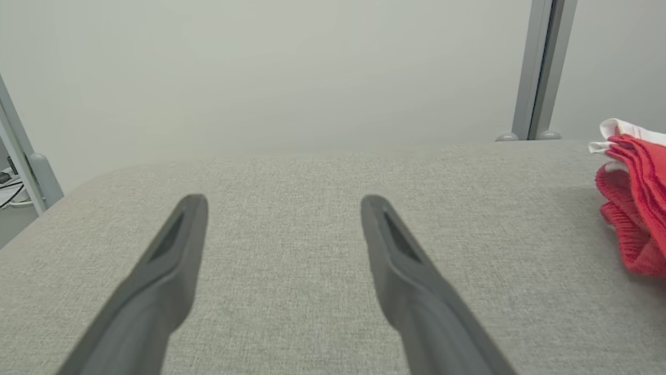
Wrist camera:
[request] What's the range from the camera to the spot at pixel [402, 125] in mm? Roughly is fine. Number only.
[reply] 728
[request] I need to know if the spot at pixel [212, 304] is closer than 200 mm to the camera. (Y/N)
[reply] N.
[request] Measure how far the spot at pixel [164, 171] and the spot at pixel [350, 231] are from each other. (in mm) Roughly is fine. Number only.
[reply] 258
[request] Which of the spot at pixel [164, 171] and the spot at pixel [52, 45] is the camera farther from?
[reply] spot at pixel [52, 45]
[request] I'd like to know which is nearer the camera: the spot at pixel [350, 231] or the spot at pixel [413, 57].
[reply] spot at pixel [350, 231]
